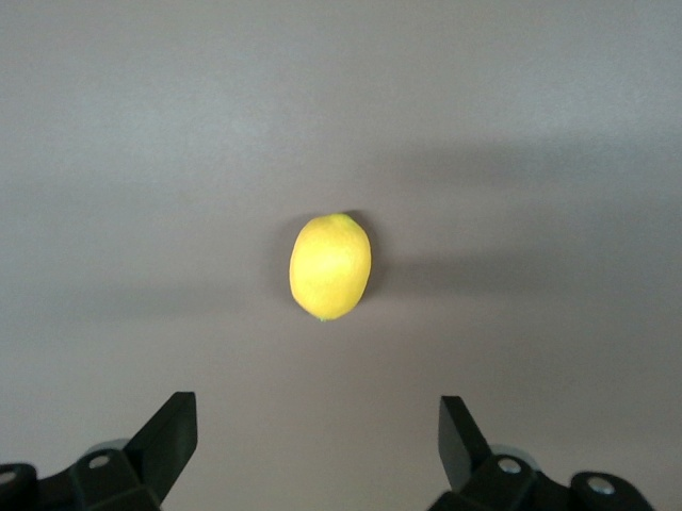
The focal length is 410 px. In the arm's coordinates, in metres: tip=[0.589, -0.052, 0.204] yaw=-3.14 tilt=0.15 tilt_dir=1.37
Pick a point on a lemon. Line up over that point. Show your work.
Lemon: at (330, 263)
Where the gripper would land: (336, 297)
Offset right in the picture ≈ -0.003 m
Offset up in the picture ≈ 0.027 m
Picture right, in the arm's axes = (cos(yaw), sin(yaw)) = (cos(-3.14), sin(-3.14)) = (-1.000, -0.002)
Picture up, in the arm's axes = (-sin(yaw), cos(yaw)) = (0.002, -1.000)
Move = offset right × picture right + offset up × picture up = -0.003 × (-1.000, -0.002) + 0.027 × (0.002, -1.000) = (0.003, -0.027) m
New position = tip + move = (0.589, -0.052) + (0.003, -0.027) = (0.592, -0.079) m
Distance to move = √(0.003² + (-0.027)²) = 0.027 m
Lined up to begin with (within 0.02 m)? 0.027 ≥ 0.02, so no
